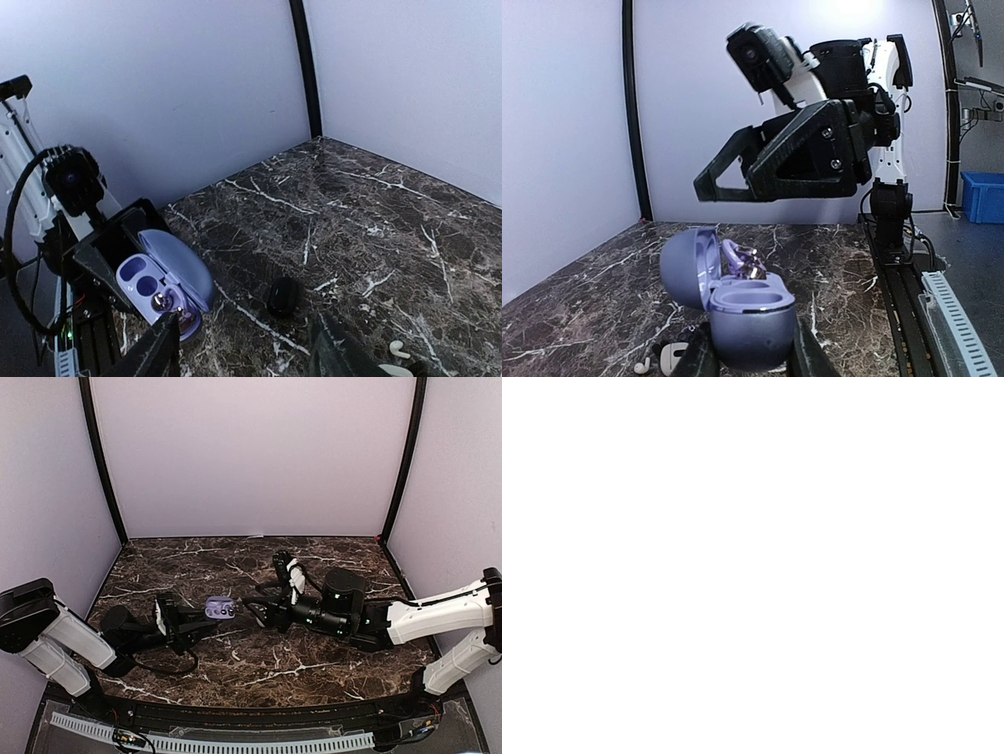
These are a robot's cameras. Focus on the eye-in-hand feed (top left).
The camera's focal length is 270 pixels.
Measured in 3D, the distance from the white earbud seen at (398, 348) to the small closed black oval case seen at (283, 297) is 16.8 cm.
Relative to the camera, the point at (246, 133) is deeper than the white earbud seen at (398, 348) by 52.0 cm.
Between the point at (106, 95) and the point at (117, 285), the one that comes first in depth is the point at (117, 285).
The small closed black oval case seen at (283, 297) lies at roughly 34.1 cm from the camera.
